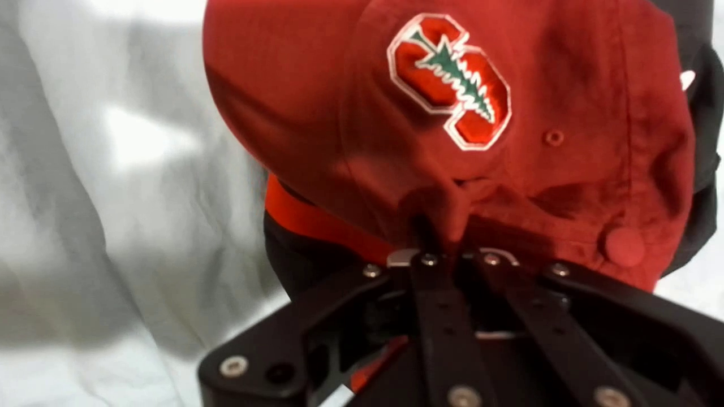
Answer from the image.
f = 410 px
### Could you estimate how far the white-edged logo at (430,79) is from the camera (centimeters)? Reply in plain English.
The distance between the lens and the white-edged logo at (430,79) is 14.7 cm.

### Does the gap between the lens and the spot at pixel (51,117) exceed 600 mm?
No

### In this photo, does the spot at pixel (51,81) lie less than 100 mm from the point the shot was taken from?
No

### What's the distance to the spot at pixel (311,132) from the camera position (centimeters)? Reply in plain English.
In this image, the depth of the spot at pixel (311,132) is roughly 15.7 cm.

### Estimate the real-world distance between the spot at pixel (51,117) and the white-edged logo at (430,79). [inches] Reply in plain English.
As the crow flies, the spot at pixel (51,117) to the white-edged logo at (430,79) is 9.0 in.

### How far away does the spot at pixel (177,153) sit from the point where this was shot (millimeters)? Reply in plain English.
The spot at pixel (177,153) sits 256 mm from the camera.

